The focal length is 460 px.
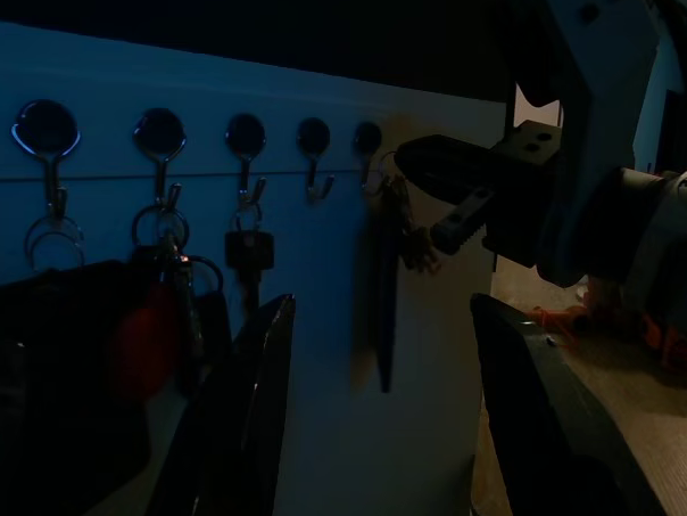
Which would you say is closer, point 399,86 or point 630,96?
point 630,96

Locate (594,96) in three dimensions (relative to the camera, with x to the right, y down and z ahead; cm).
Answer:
(7.8, -5.0, 13.7)

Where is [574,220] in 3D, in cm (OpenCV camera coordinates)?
(8.9, -1.4, 17.0)

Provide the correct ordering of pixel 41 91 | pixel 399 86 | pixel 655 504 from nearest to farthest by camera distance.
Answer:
1. pixel 655 504
2. pixel 41 91
3. pixel 399 86

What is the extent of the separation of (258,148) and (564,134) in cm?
12.1

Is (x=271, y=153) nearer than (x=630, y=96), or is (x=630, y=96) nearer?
(x=630, y=96)

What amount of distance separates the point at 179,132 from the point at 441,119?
0.187 m

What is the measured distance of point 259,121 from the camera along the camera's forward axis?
0.635ft

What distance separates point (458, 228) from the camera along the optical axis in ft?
0.586

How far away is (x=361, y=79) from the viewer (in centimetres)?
24.1

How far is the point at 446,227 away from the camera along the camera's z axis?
0.179 metres

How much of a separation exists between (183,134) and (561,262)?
15.4cm

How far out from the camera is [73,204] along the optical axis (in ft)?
0.459

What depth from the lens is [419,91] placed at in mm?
276

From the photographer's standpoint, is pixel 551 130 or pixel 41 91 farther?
pixel 551 130

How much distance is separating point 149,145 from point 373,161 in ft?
0.439

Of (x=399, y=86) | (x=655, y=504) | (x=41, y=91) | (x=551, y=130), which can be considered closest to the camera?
(x=655, y=504)

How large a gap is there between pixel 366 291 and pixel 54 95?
18.1 centimetres

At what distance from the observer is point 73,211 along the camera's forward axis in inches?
5.52

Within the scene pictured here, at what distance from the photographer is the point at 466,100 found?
0.310 metres

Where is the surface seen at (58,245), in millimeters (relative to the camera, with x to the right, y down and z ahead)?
(-88, -4, 139)

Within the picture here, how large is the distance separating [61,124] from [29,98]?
1.0 cm

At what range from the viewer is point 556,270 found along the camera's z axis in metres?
0.181
